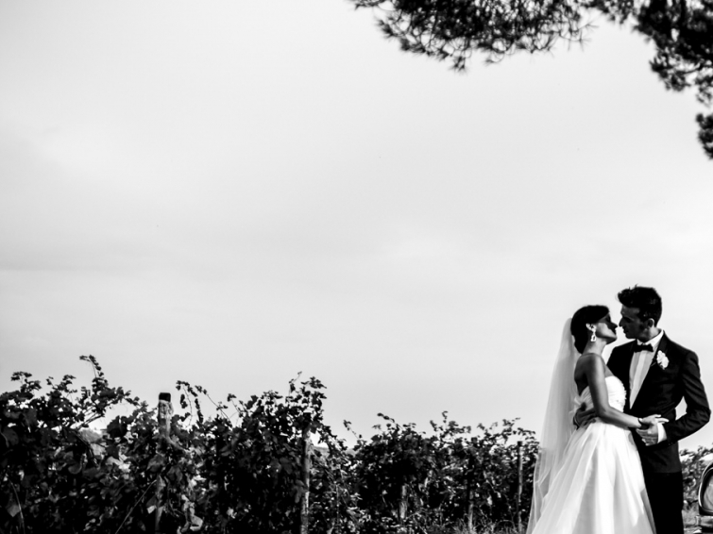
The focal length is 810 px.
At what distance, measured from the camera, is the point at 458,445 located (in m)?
8.91

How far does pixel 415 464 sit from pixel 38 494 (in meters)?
3.87

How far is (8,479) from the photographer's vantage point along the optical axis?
5.17 meters

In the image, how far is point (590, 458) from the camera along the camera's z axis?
4.52 meters

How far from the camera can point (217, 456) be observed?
6562 millimetres

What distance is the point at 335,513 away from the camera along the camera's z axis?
7459mm

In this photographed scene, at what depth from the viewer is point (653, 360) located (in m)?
4.77

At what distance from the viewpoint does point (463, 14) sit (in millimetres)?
8104

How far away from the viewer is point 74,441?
18.2ft

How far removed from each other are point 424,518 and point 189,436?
3282 mm

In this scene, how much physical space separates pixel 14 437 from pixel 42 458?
28 cm

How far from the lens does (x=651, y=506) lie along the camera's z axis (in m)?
4.56

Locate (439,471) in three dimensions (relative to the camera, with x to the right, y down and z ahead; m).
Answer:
(0.90, 2.20, 8.59)

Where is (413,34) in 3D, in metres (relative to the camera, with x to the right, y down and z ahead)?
(0.58, -2.29, 8.18)

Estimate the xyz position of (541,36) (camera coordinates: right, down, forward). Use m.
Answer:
(1.86, -2.30, 8.13)
